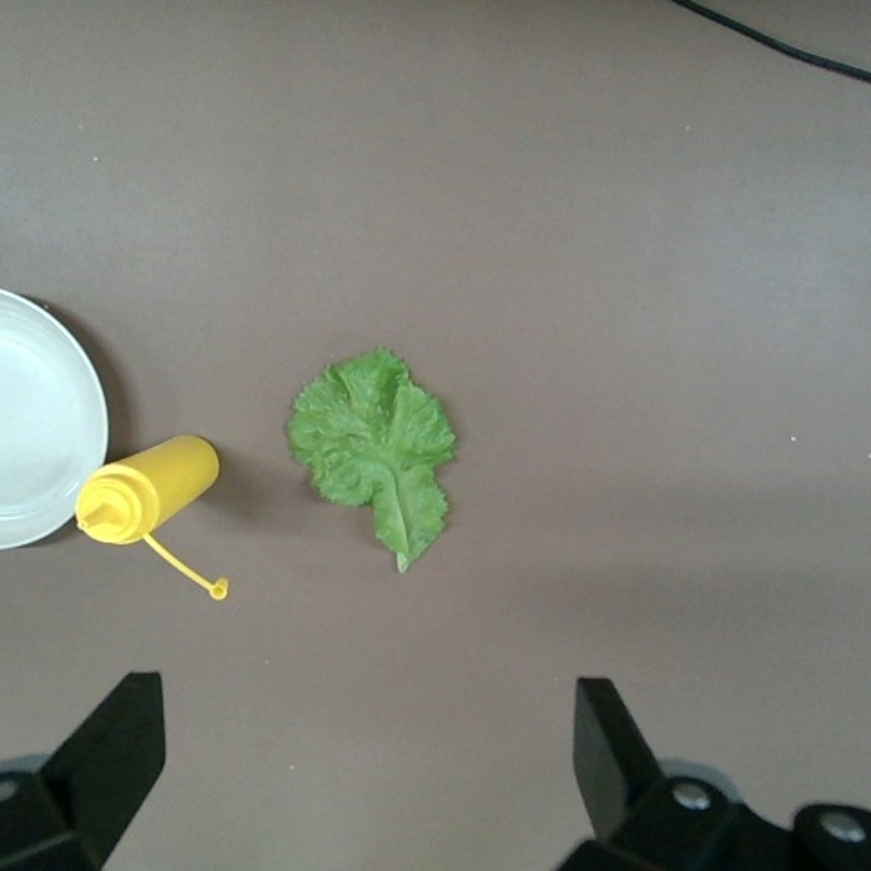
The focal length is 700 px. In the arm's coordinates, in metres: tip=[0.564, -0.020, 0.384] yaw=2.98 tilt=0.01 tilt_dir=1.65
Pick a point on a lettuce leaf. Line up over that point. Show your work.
Lettuce leaf: pixel (371, 434)
Spot straight below the gripper: (401, 455)
Gap right in the image: about -0.022 m
Gap up in the image: about 0.016 m
Image right, in the arm's axes = (cos(yaw), sin(yaw)) = (cos(2.98), sin(2.98)) = (-0.987, 0.161)
Image up, in the arm's axes = (-sin(yaw), cos(yaw)) = (-0.161, -0.987)
Move = gap right * image right + gap up * image up = -0.022 * (-0.987, 0.161) + 0.016 * (-0.161, -0.987) = (0.019, -0.019) m
Goal = tip + move = (0.564, -0.020) + (0.019, -0.019) = (0.583, -0.039) m
Length of the move = sqrt(0.019^2 + (-0.019)^2) = 0.027 m
Already lined up (within 0.02 m)? 0.027 >= 0.02, so no
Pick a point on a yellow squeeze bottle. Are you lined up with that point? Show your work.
Yellow squeeze bottle: pixel (133, 494)
Spot straight below the gripper: (401, 455)
Gap right in the image: about -0.150 m
Gap up in the image: about 0.000 m
Image right, in the arm's axes = (cos(yaw), sin(yaw)) = (cos(2.98), sin(2.98)) = (-0.987, 0.161)
Image up, in the arm's axes = (-sin(yaw), cos(yaw)) = (-0.161, -0.987)
Move = gap right * image right + gap up * image up = -0.150 * (-0.987, 0.161) + 0.000 * (-0.161, -0.987) = (0.148, -0.024) m
Goal = tip + move = (0.564, -0.020) + (0.148, -0.024) = (0.712, -0.044) m
Length of the move = sqrt(0.148^2 + (-0.024)^2) = 0.150 m
Lined up (within 0.02 m)? 0.150 >= 0.02, so no
